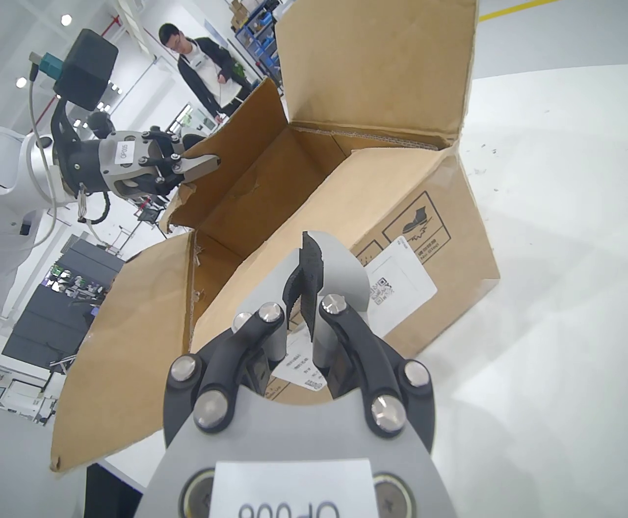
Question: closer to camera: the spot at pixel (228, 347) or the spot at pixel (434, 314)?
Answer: The spot at pixel (228, 347).

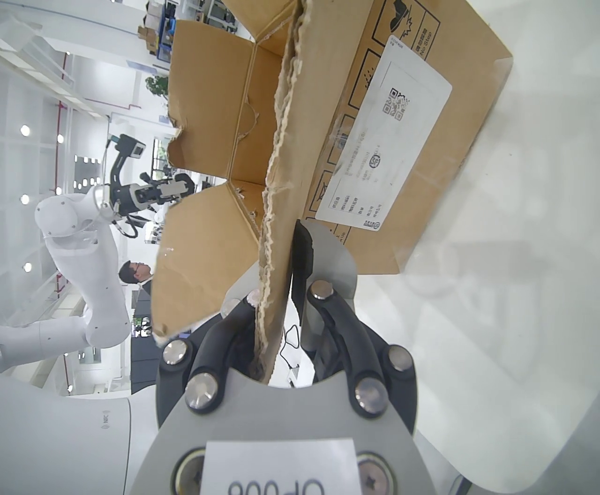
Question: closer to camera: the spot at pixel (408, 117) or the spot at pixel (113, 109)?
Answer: The spot at pixel (408, 117).

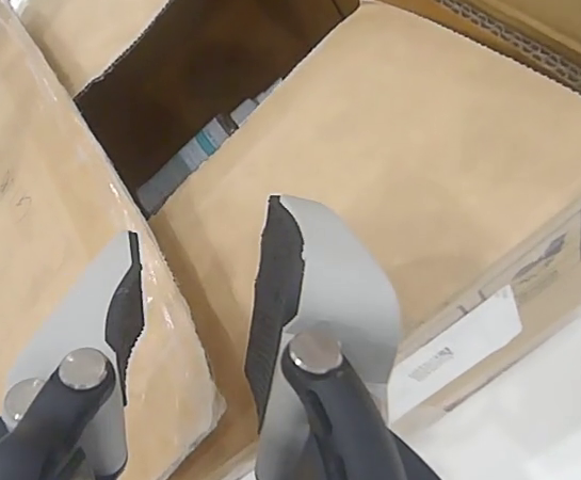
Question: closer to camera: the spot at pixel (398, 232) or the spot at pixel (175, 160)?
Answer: The spot at pixel (398, 232).

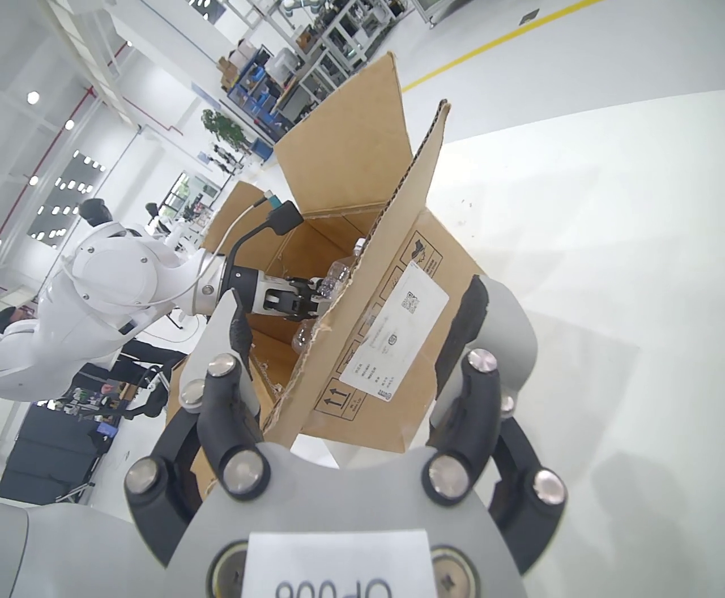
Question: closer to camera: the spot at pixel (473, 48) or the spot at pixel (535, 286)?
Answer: The spot at pixel (535, 286).

